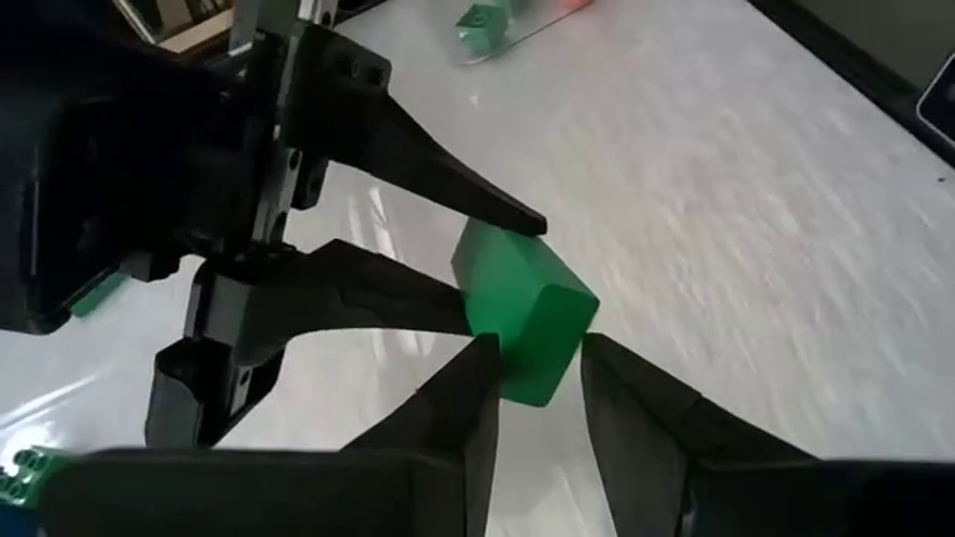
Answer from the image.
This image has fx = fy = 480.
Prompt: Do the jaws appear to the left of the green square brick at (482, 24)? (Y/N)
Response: N

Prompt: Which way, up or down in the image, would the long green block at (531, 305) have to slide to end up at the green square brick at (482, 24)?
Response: up

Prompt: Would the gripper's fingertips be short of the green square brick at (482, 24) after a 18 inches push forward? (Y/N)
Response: N

